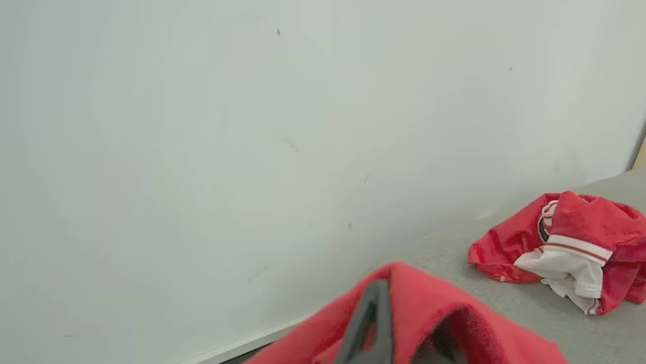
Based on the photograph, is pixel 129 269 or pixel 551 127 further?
pixel 551 127

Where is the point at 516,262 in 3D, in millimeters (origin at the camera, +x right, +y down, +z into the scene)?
(256, 103, 555)

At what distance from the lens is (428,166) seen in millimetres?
962

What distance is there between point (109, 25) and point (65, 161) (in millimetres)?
170

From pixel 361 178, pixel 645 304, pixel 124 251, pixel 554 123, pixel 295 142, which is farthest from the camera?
pixel 554 123

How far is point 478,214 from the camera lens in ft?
3.721

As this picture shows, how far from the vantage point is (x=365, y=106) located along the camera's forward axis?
2.680 ft

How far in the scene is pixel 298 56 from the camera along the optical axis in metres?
0.718

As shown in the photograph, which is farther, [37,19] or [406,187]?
[406,187]

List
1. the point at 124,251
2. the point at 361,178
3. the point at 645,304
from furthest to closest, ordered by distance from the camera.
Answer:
the point at 361,178
the point at 124,251
the point at 645,304

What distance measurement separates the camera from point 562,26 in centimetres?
103.7

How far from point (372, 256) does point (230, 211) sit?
13.86 inches

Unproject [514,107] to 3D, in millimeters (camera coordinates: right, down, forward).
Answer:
(457, -180, 1050)

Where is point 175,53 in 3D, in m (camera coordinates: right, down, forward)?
(-0.183, -0.159, 0.625)

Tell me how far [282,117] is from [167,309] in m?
0.359

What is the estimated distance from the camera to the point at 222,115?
2.238ft

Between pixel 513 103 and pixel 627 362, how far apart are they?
0.747 m

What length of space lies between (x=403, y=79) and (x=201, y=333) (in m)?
0.581

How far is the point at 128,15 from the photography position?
1.920 ft

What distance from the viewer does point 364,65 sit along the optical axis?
0.786m

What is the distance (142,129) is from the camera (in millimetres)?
631

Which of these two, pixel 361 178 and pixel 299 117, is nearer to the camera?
pixel 299 117
